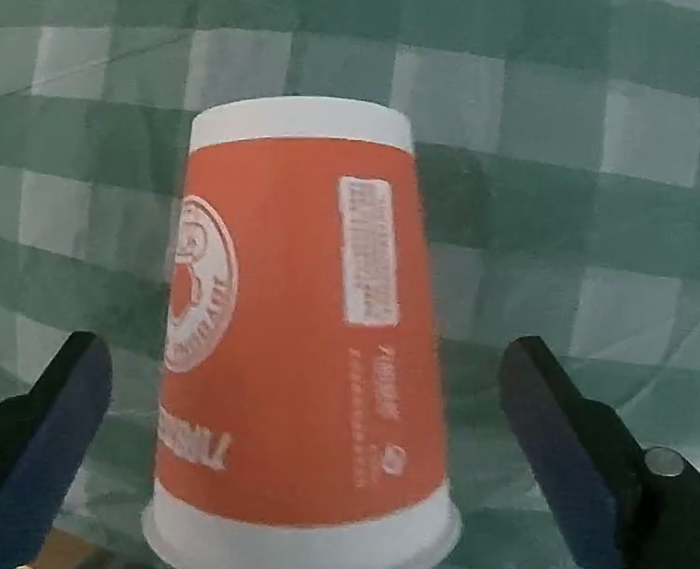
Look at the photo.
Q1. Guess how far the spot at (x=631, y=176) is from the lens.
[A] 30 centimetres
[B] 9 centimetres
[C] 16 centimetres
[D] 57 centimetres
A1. C

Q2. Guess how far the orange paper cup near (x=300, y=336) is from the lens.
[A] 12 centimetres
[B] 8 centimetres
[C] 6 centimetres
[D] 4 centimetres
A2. A

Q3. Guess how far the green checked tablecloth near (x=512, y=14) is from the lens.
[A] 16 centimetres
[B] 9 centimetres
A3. A

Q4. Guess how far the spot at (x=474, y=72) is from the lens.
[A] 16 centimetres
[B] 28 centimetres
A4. A

